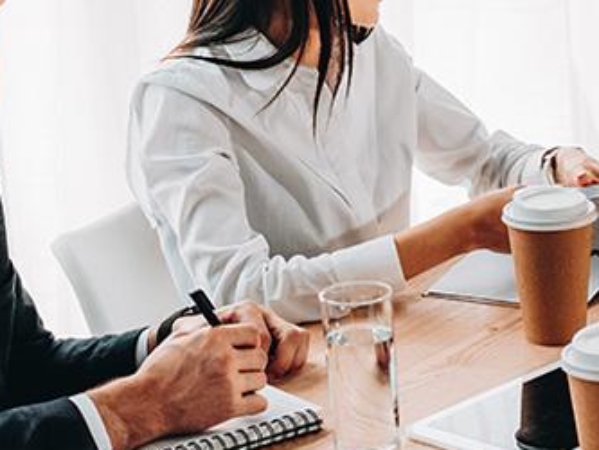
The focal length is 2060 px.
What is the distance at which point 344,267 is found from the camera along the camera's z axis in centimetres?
252

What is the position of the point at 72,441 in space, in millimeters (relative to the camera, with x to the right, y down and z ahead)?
(-210, 200, 1893)

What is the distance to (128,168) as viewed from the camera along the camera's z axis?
8.69 ft

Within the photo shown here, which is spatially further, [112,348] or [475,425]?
[112,348]

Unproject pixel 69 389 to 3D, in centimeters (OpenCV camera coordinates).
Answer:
(-27, 19, 237)

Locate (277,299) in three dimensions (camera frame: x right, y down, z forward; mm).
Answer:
(-26, 90, 2490)

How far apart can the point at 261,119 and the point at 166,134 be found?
0.53ft

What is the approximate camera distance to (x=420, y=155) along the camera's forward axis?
10.1 ft

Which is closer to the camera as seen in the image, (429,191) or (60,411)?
(60,411)

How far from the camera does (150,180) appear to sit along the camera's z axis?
262 cm

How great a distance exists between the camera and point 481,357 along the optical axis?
2237mm

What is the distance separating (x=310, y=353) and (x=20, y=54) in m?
1.26

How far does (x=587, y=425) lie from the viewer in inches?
69.5

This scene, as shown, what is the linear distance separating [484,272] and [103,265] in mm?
476

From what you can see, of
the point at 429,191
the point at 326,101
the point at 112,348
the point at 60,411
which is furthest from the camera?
the point at 429,191

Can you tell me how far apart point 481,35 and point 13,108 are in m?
1.53

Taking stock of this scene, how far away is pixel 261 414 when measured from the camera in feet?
6.73

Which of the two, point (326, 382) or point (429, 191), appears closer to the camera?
point (326, 382)

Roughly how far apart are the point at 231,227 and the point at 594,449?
2.91 feet

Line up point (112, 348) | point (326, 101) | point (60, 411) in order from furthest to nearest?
1. point (326, 101)
2. point (112, 348)
3. point (60, 411)

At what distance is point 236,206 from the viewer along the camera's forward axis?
2.60 metres

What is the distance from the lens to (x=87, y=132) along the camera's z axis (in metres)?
3.44

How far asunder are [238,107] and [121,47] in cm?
83
